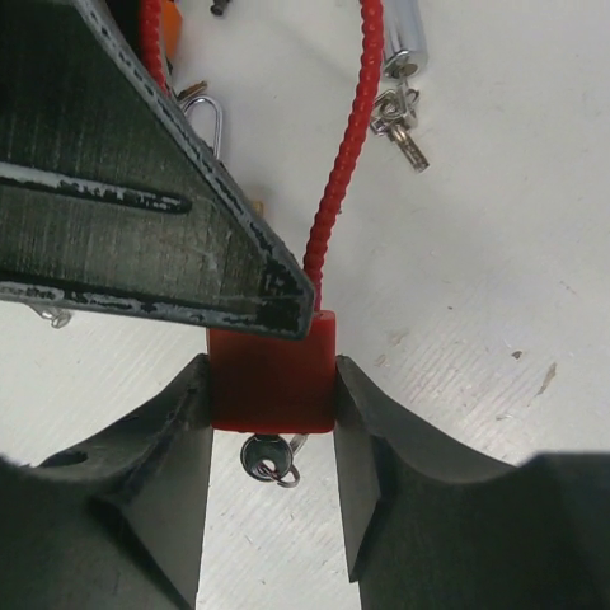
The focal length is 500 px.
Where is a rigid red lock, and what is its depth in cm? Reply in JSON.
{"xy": [271, 384], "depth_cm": 12.9}
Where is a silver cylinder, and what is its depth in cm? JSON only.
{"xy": [403, 51], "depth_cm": 20.9}
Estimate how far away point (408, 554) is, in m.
0.06
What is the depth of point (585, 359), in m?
0.21
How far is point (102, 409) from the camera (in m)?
0.26
